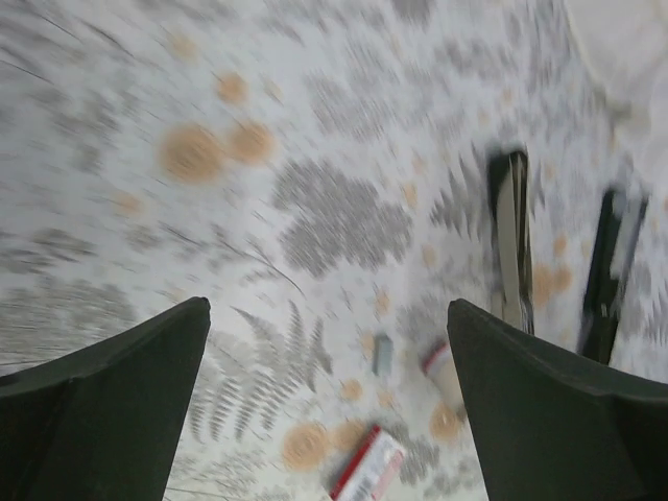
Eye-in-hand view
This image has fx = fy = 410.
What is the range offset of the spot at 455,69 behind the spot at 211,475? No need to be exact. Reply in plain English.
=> Something like 71mm.
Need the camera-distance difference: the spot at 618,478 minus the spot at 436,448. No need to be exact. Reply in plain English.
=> Around -322mm, I think.
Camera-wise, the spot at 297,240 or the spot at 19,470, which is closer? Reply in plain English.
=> The spot at 19,470 is nearer the lens.
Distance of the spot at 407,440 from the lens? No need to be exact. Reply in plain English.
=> Estimated at 370mm.
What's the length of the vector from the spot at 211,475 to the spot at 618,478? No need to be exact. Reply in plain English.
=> About 293mm.
